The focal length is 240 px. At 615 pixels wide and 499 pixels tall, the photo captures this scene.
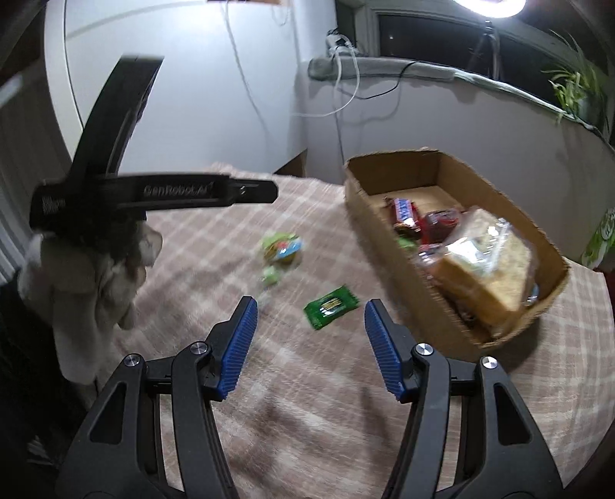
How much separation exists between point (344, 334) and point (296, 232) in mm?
140

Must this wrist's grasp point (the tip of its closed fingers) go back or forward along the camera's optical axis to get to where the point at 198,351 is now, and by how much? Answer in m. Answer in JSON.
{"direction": "back", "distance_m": 0.057}

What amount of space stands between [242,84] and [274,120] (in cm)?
16.0

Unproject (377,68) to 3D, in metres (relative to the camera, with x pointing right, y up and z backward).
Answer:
(0.184, 0.467, -0.489)

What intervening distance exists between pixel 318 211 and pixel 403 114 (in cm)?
46.7

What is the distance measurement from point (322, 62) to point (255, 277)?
646 millimetres

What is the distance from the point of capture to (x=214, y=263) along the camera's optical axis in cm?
26.1

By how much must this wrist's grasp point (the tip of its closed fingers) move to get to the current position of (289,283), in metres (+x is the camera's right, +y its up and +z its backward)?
(-0.021, -0.004, -0.103)

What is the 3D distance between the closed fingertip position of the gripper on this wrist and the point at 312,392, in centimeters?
7.9

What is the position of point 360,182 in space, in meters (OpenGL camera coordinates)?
(0.069, 0.081, -0.304)

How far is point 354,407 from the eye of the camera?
0.460 feet

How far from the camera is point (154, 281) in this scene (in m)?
0.246

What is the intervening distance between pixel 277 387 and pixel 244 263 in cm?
14.2

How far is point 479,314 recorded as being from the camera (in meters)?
0.140

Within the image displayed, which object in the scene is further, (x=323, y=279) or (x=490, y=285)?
(x=323, y=279)

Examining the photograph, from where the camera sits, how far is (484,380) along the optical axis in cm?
5.3

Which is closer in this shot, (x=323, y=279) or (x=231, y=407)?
(x=231, y=407)

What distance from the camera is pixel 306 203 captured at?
32.5 cm

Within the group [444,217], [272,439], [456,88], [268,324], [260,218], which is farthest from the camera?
[456,88]

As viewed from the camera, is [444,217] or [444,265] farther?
[444,217]

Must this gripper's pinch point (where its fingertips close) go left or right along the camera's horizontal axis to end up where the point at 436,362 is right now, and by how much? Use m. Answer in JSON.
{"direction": "right", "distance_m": 0.044}

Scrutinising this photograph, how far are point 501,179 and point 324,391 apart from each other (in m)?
0.692

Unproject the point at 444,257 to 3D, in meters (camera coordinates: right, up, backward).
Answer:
(0.104, -0.012, -0.160)

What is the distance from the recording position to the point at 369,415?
0.133 metres

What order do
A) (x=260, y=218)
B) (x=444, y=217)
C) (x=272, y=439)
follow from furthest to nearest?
(x=260, y=218) > (x=444, y=217) > (x=272, y=439)

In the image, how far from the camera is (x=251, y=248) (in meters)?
0.274

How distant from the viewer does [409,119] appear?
0.549m
